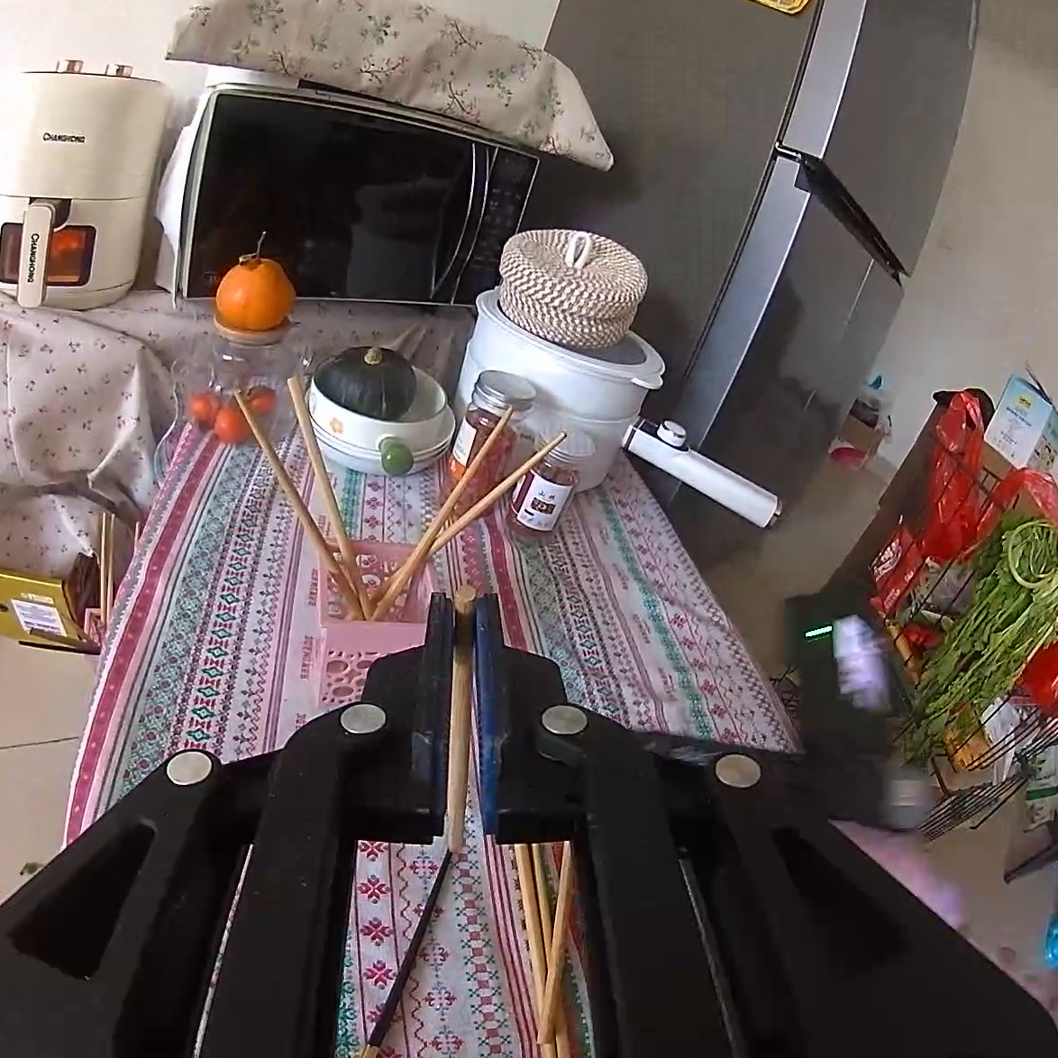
[INFO] the squash at [369, 380] width across: 11 cm
[INFO] the wooden chopstick at [305, 429] depth value: 36 cm
[INFO] depth at the squash at [369, 380]: 59 cm
[INFO] line length the wooden chopstick at [305, 429] to the pink holder at [350, 644]: 14 cm
